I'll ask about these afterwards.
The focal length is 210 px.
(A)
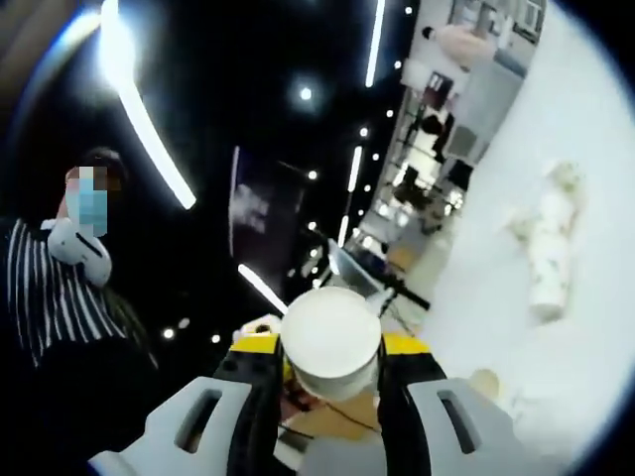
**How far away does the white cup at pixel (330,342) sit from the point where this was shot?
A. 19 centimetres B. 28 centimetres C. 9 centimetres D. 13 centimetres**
C. 9 centimetres

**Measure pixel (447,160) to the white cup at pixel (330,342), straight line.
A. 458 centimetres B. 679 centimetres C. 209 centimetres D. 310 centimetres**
A. 458 centimetres

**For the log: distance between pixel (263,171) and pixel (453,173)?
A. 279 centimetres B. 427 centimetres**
B. 427 centimetres

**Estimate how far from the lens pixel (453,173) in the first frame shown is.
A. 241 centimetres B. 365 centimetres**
B. 365 centimetres

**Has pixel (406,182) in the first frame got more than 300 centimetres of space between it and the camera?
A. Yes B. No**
A. Yes

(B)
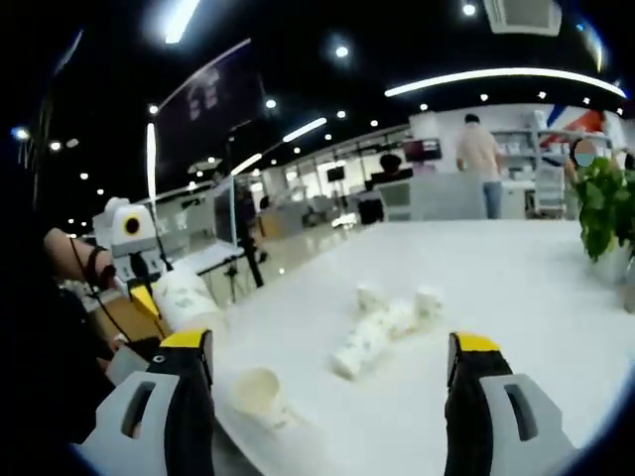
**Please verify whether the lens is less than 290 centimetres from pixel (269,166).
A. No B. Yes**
A. No

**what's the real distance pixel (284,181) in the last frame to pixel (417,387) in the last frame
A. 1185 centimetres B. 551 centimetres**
B. 551 centimetres

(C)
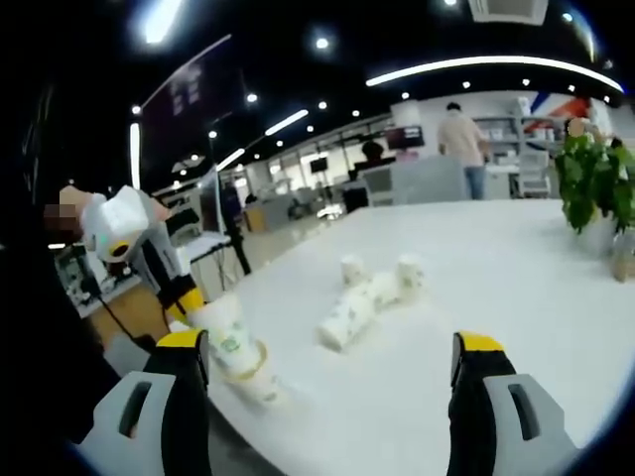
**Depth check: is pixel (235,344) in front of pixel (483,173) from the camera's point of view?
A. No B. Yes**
B. Yes

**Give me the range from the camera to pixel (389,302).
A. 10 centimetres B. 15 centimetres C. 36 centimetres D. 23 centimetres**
C. 36 centimetres

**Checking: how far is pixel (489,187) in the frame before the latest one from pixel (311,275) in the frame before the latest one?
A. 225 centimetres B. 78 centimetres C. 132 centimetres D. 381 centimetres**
A. 225 centimetres

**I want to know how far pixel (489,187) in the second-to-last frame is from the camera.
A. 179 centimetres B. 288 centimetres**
A. 179 centimetres

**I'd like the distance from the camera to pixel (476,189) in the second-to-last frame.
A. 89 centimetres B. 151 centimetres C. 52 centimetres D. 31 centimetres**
A. 89 centimetres

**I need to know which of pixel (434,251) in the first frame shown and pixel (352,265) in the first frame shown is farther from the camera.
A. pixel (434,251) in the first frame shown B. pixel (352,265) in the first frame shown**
A. pixel (434,251) in the first frame shown

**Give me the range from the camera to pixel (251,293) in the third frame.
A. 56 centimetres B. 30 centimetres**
A. 56 centimetres

